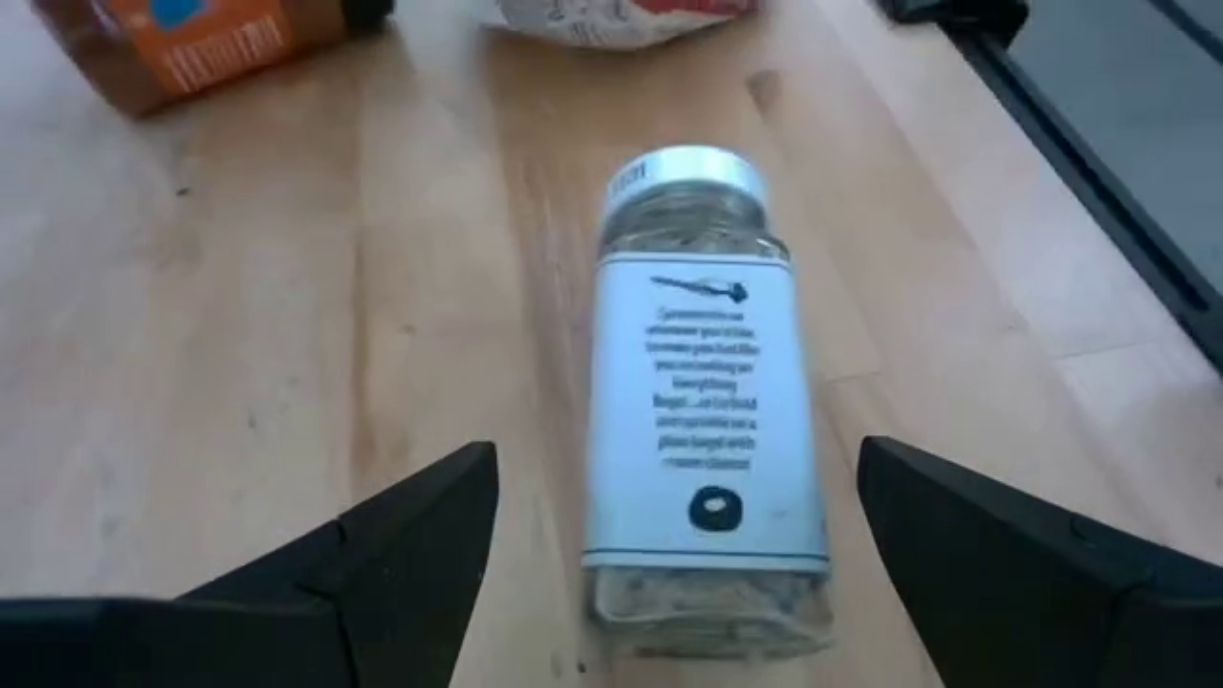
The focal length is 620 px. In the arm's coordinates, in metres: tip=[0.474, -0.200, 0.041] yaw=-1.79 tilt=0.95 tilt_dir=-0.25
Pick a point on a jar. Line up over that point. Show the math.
Jar: pixel (708, 409)
Going straight down, the gripper lands at: (673, 458)
Gap right in the picture ≈ 0.006 m
Gap up in the picture ≈ 0.009 m
Picture right, in the arm's axes = (cos(yaw), sin(yaw)) = (cos(-1.79), sin(-1.79)) = (-0.217, -0.976)
Picture up, in the arm's axes = (-sin(yaw), cos(yaw)) = (0.976, -0.217)
Move = gap right * picture right + gap up * picture up = 0.006 * (-0.217, -0.976) + 0.009 * (0.976, -0.217) = (0.007, -0.008) m
New position = tip + move = (0.474, -0.200) + (0.007, -0.008) = (0.481, -0.208) m
Distance to move = sqrt(0.007^2 + (-0.008)^2) = 0.011 m
Lined up before moving (within 0.02 m)? 0.011 < 0.02, so yes
